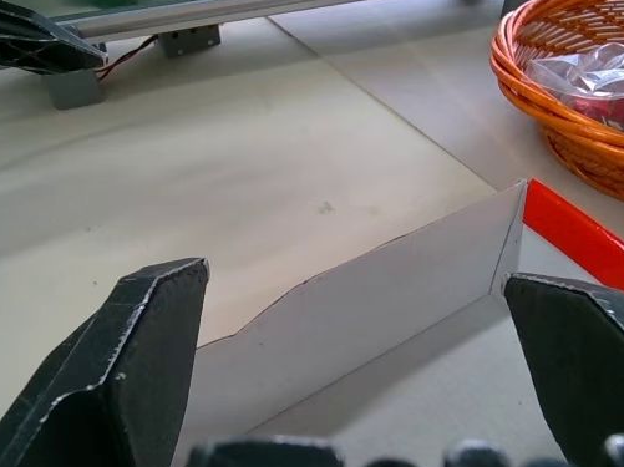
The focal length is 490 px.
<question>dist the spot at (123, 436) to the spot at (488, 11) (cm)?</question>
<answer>~57.7 cm.</answer>
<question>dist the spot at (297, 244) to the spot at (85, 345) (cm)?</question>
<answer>~21.8 cm.</answer>
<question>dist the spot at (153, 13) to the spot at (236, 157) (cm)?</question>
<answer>~14.0 cm.</answer>
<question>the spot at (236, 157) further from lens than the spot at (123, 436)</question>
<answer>Yep.</answer>
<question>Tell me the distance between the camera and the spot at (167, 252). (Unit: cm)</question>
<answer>~27.7 cm.</answer>
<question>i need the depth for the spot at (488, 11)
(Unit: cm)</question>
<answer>~52.7 cm.</answer>
